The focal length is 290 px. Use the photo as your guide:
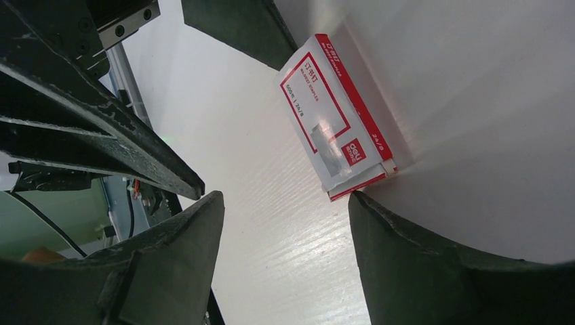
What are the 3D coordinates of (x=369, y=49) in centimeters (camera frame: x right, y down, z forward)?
(3.6, -5.1, 13.0)

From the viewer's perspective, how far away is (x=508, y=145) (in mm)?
97

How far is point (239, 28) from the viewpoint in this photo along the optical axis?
0.161 metres

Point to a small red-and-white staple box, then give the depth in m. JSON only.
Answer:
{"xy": [335, 135], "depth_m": 0.136}

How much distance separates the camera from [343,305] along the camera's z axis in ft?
0.559

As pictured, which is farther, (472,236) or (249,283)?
(249,283)

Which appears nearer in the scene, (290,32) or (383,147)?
(383,147)

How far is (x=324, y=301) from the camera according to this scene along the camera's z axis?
18.4 centimetres

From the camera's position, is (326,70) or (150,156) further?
(326,70)

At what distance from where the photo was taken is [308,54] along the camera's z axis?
13.9cm

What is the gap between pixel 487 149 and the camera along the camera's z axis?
0.334ft

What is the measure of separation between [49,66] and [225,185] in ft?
0.601

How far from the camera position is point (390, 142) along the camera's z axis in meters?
0.130

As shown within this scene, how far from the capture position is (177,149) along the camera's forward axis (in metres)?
0.333

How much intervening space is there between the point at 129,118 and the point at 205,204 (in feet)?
0.141

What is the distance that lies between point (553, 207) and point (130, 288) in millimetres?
121

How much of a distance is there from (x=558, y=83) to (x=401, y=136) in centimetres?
5.2

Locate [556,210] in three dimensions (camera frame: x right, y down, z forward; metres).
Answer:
(0.083, 0.015, 0.091)
